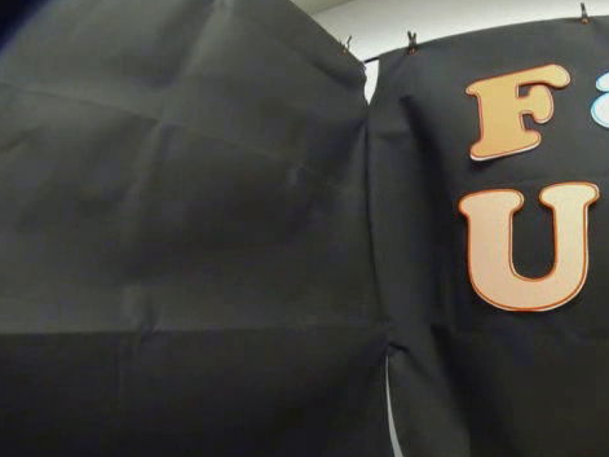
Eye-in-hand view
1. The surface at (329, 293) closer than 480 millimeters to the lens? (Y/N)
N.
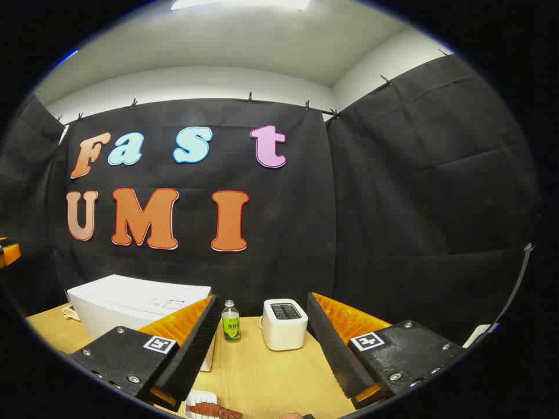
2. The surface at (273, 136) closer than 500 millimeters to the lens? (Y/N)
N.
